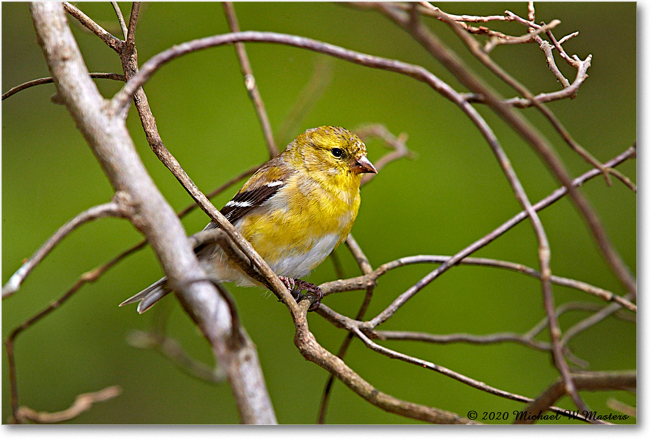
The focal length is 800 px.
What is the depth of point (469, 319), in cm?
37.9
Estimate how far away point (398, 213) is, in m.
0.393
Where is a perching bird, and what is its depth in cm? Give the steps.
Position in the image: (290, 210)
Edges: (139, 312), (364, 146)
Size in pixels = √((364 - 139)² + (312 - 146)²) = 280 px
Actual size ≈ 11.3 cm
Distance from the camera = focal length × actual size / size in pixels = 800 × 11.3 / 280 = 32.3 cm
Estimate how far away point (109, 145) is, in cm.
20.6
